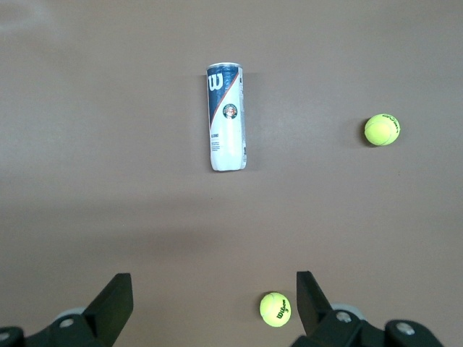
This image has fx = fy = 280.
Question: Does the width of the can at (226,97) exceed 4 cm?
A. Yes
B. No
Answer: A

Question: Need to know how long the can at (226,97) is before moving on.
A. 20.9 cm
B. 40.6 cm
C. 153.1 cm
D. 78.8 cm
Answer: A

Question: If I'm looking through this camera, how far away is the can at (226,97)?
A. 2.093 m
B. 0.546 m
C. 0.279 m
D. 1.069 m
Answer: B

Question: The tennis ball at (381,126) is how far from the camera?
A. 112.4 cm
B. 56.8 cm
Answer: B

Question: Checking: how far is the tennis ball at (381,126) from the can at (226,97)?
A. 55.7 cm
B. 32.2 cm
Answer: B

